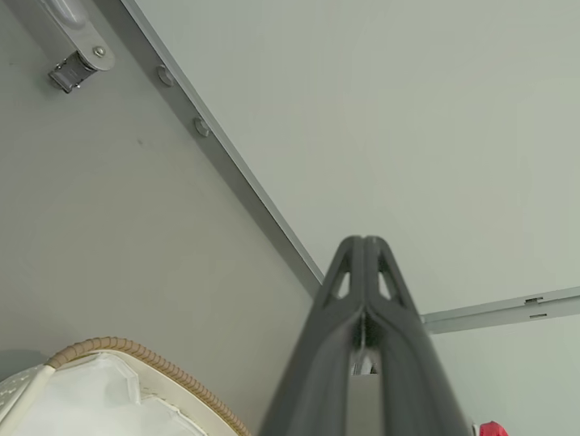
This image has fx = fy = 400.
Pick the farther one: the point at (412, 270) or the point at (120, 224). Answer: The point at (412, 270)
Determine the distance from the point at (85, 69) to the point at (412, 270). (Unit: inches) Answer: 25.3 in
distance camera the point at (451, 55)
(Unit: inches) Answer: 20.8 in
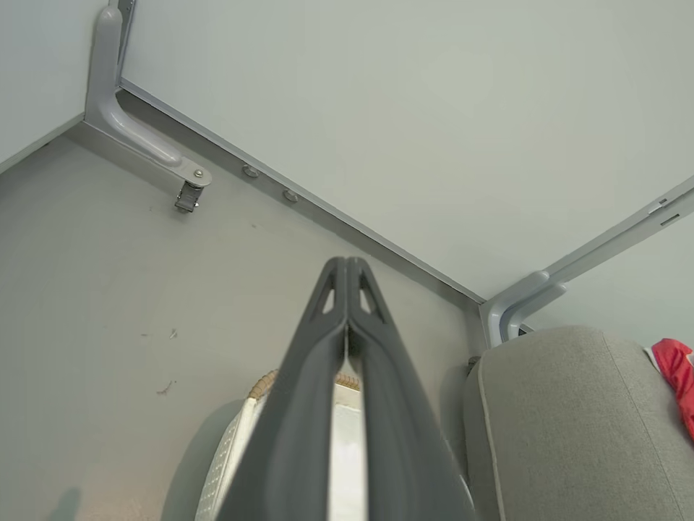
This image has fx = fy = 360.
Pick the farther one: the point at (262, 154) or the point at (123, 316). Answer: The point at (262, 154)
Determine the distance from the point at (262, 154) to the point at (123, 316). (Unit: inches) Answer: 15.2 in
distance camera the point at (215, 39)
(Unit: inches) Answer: 21.6 in
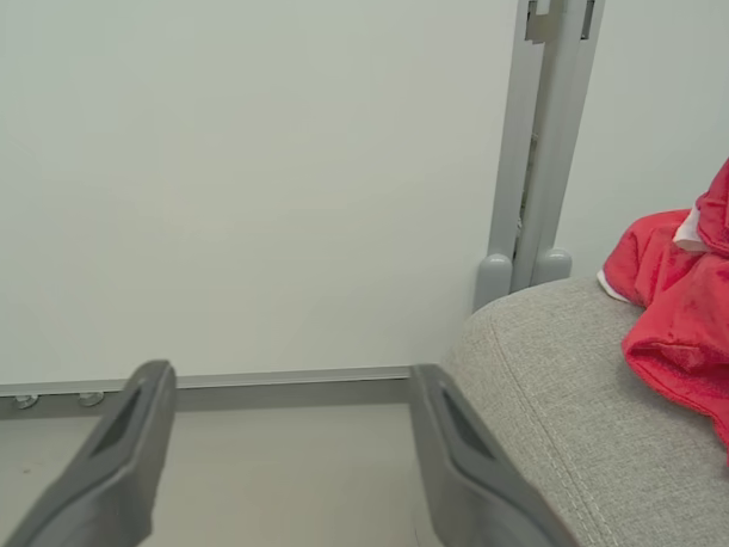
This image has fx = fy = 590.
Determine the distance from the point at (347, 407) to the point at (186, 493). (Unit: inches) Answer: 10.2 in
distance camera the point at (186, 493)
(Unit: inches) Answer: 26.9 in
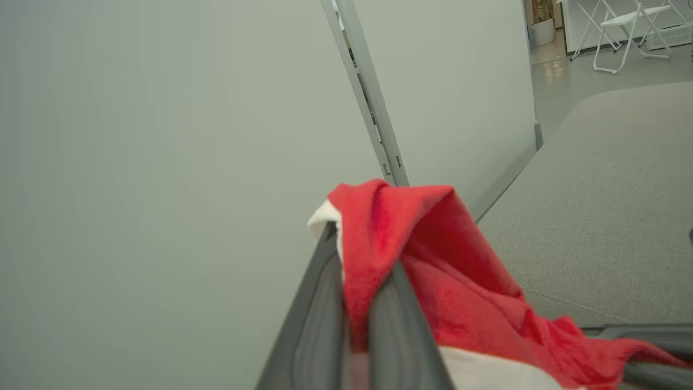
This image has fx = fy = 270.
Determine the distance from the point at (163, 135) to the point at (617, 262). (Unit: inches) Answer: 29.6 in
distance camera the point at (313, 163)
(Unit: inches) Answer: 23.8 in
